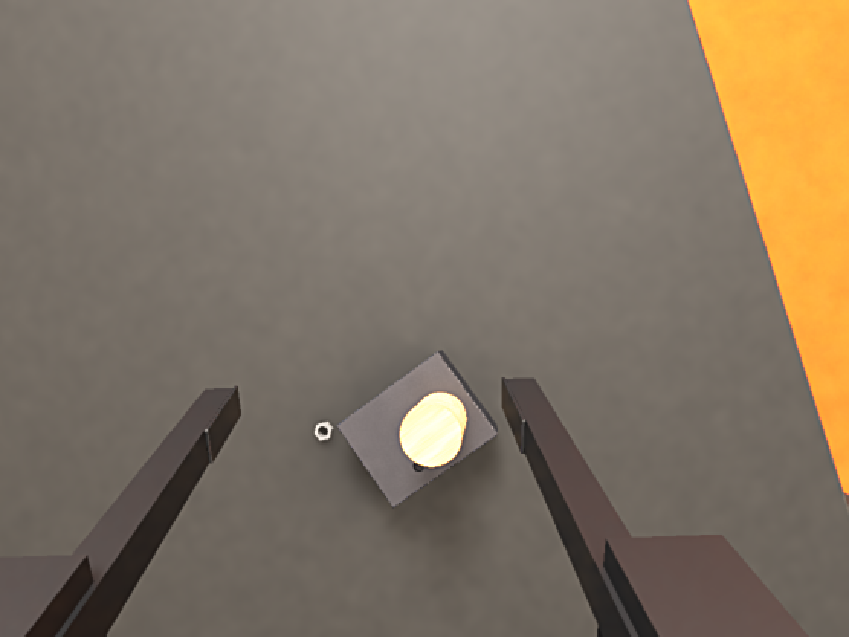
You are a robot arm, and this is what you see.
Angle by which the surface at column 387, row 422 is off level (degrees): 0
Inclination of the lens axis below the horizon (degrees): 83
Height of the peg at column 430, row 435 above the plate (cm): 5
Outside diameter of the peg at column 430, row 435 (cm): 3
